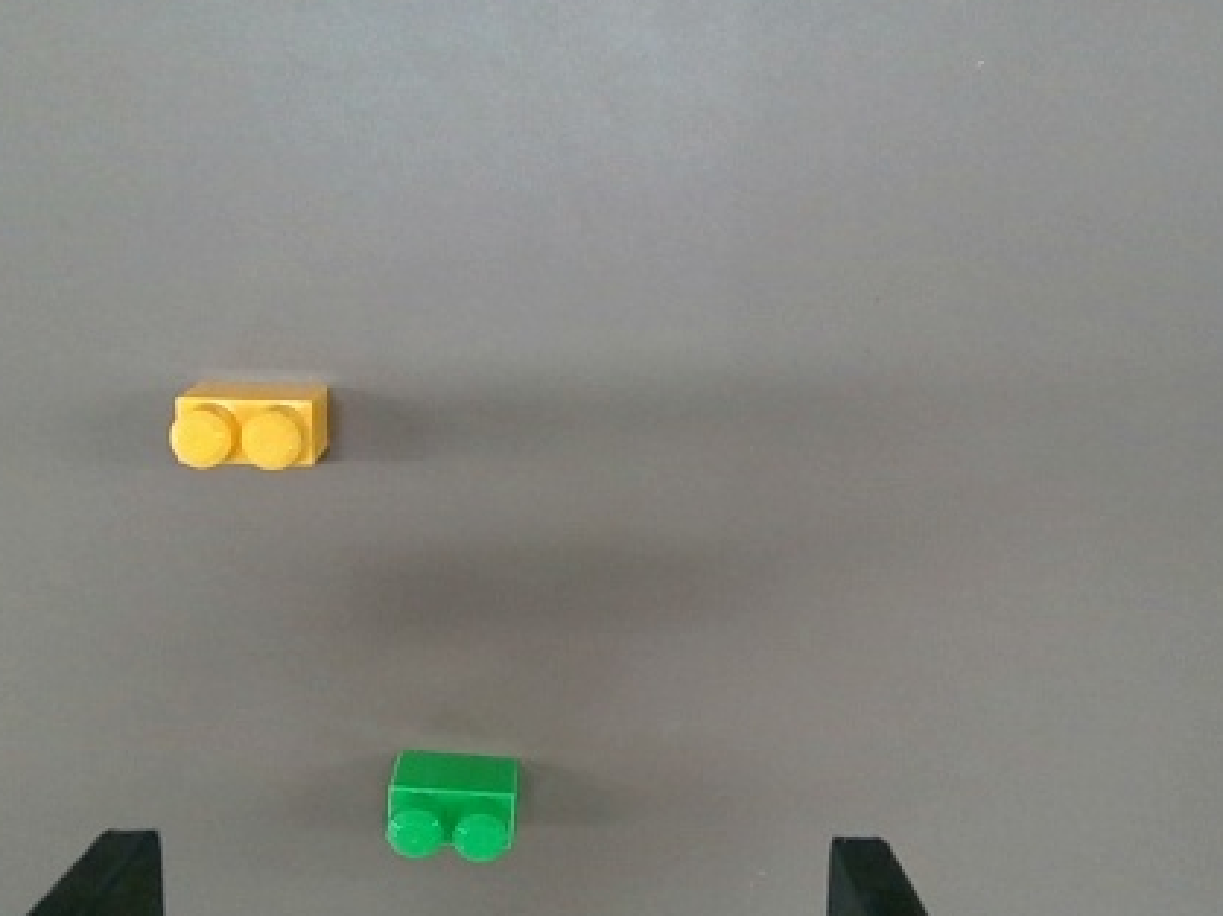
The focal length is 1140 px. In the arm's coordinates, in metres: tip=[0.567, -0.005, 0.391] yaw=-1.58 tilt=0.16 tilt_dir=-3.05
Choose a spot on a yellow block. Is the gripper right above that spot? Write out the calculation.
Yellow block: pixel (229, 424)
Going straight down, the gripper lands at: (536, 360)
Gap right in the image ≈ -0.136 m
Gap up in the image ≈ -0.015 m
Image right, in the arm's axes = (cos(yaw), sin(yaw)) = (cos(-1.58), sin(-1.58)) = (-0.009, -1.000)
Image up, in the arm's axes = (-sin(yaw), cos(yaw)) = (1.000, -0.009)
Move = gap right × image right + gap up × image up = -0.136 × (-0.009, -1.000) + (-0.015) × (1.000, -0.009) = (-0.014, 0.136) m
New position = tip + move = (0.567, -0.005) + (-0.014, 0.136) = (0.553, 0.131) m
Distance to move = √((-0.014)² + 0.136²) = 0.137 m
Lined up (within 0.02 m)? 0.137 ≥ 0.02, so no
